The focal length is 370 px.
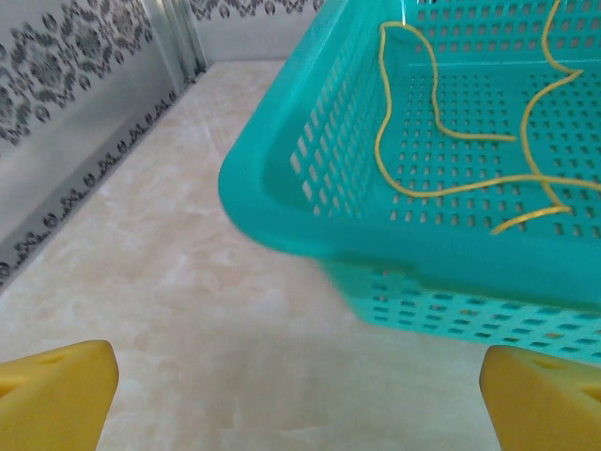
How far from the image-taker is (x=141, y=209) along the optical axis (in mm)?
279

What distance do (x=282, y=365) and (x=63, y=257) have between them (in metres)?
0.179

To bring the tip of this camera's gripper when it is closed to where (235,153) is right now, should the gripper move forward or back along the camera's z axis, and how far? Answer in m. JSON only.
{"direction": "forward", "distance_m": 0.028}

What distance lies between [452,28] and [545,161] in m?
0.160

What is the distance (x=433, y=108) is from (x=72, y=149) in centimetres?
34.0

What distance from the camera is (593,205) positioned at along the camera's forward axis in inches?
8.26

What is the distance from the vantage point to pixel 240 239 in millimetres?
242

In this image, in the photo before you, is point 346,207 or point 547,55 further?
point 547,55

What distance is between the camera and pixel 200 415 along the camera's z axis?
6.66 inches

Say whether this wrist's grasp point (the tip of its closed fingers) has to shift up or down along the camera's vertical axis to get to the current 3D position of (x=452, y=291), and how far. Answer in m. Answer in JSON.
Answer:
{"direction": "up", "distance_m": 0.019}

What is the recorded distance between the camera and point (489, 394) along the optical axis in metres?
0.091

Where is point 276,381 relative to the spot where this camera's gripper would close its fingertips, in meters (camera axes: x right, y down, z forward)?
(-0.009, 0.039, 0.081)

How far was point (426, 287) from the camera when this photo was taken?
92 mm

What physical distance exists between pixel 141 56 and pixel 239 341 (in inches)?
15.39

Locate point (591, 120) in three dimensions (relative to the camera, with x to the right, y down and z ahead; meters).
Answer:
(0.212, -0.077, 0.260)

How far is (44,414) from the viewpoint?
7.0cm

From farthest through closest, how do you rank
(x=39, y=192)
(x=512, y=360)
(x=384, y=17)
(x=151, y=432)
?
1. (x=39, y=192)
2. (x=384, y=17)
3. (x=151, y=432)
4. (x=512, y=360)

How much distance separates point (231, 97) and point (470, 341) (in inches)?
12.63

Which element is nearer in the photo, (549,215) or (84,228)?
(549,215)

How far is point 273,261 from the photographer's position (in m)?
0.225

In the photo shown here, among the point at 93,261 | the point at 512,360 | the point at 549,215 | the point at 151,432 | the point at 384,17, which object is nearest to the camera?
the point at 512,360

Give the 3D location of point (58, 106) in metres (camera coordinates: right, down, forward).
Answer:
(-0.223, -0.115, 0.346)

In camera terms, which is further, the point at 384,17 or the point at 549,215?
the point at 384,17

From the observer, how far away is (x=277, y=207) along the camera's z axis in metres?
0.104

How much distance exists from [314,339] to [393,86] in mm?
236

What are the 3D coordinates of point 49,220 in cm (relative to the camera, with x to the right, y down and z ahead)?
(-23.2, -0.8, 34.7)

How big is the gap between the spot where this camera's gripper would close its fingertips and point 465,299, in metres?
0.066
